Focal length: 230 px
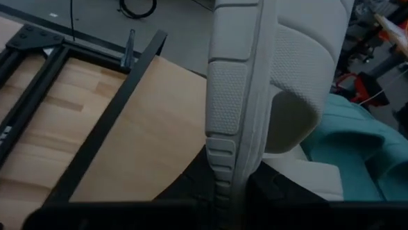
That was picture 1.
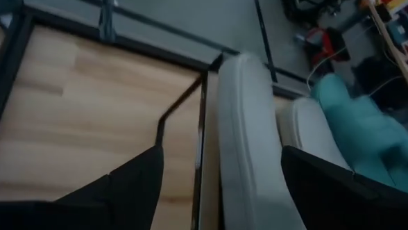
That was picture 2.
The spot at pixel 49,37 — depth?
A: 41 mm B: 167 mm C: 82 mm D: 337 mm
D: 337 mm
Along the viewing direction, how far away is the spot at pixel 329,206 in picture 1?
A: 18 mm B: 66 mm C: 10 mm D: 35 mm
D: 35 mm
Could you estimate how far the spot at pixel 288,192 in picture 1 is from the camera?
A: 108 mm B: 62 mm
B: 62 mm
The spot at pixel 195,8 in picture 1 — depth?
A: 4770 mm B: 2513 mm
B: 2513 mm
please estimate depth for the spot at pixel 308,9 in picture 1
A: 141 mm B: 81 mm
B: 81 mm
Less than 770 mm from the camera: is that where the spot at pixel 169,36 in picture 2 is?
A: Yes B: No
B: No
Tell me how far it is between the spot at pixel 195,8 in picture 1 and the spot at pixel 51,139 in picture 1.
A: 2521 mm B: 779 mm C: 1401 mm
A: 2521 mm
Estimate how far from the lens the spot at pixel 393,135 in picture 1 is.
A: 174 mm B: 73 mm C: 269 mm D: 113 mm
C: 269 mm
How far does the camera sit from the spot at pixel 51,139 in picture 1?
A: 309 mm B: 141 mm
A: 309 mm
